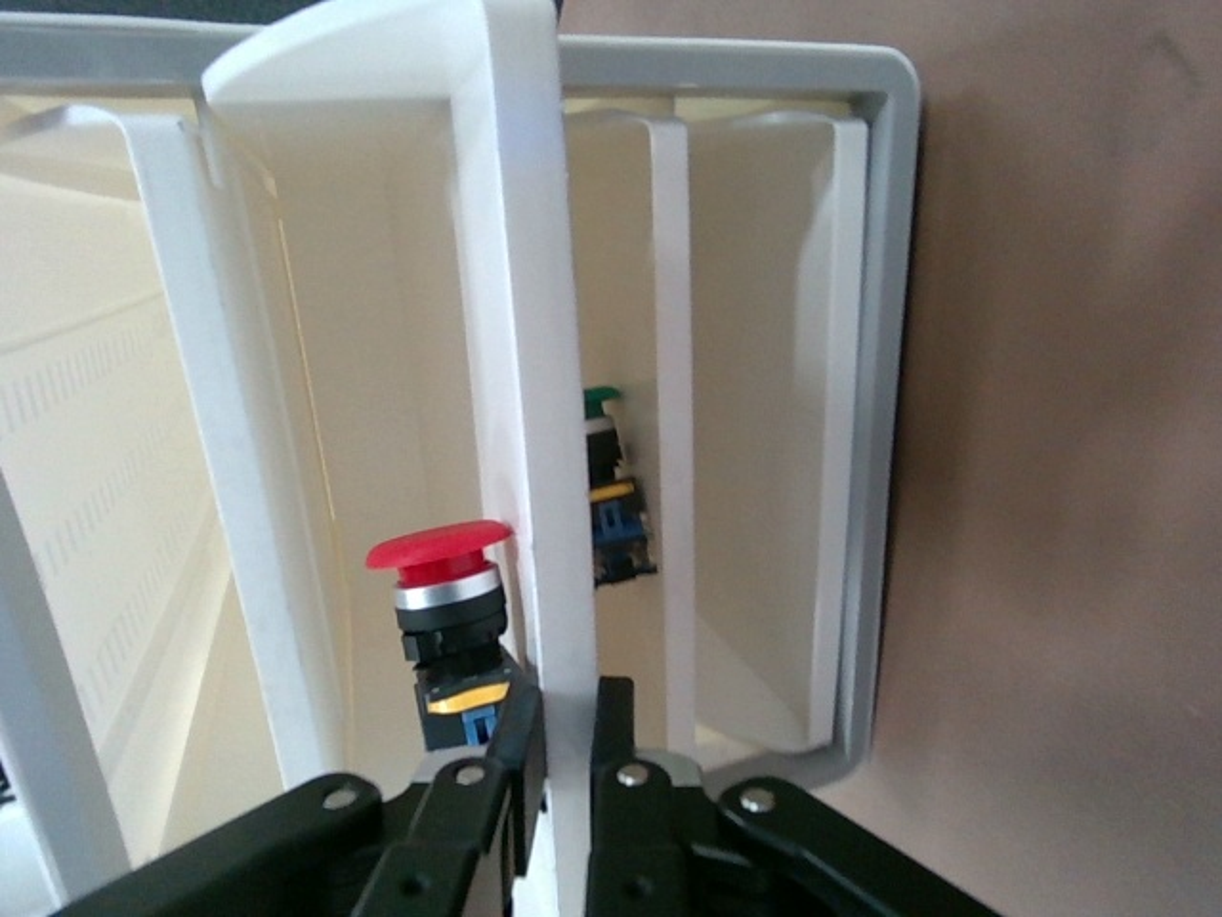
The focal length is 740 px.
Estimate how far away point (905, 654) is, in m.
0.289
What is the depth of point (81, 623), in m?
0.244
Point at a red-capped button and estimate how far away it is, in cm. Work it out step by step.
Pixel: (434, 554)
Edges: (377, 568), (499, 541)
Apparent size = √((499 − 377)² + (568 − 541)²) = 125 px
Real size ≈ 2.8 cm
Distance = focal length × real size / apparent size = 740 × 2.8 / 125 = 16.6 cm
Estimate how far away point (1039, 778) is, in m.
0.233
